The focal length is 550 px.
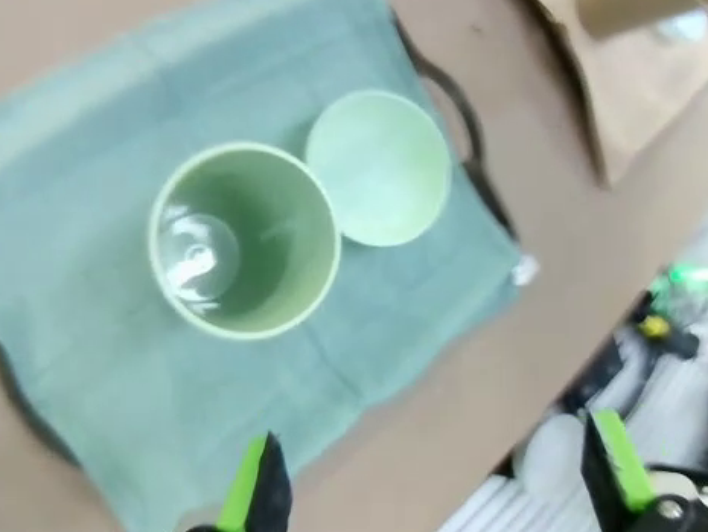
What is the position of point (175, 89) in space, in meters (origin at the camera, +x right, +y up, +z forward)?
(-0.128, 0.124, 0.368)

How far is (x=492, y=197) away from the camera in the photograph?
0.474 m

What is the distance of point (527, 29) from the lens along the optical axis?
1.738 feet

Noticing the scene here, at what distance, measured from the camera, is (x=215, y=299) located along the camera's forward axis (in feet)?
1.280

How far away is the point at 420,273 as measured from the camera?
457 mm

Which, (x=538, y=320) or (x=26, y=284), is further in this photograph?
(x=538, y=320)

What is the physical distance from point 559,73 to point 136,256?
461mm

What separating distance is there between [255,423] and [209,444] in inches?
1.49

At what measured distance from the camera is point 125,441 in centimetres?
35.4

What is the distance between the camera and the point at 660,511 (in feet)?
0.277

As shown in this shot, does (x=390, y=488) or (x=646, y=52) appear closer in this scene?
(x=390, y=488)

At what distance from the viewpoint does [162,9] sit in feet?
1.245

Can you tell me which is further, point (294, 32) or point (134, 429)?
point (294, 32)

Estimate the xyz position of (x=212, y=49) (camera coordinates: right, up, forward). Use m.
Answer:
(-0.105, 0.156, 0.375)

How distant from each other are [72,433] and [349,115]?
299mm

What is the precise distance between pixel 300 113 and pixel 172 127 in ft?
0.329

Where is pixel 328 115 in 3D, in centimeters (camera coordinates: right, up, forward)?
(-1.9, 10.8, 38.8)

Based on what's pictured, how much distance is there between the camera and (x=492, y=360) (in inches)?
19.67

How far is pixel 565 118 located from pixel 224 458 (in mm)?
467

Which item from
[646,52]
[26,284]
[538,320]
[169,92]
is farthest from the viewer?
[646,52]

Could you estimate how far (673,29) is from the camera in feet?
1.955

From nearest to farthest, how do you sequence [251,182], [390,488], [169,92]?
[251,182] → [169,92] → [390,488]

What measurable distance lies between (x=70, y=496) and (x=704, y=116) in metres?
0.879
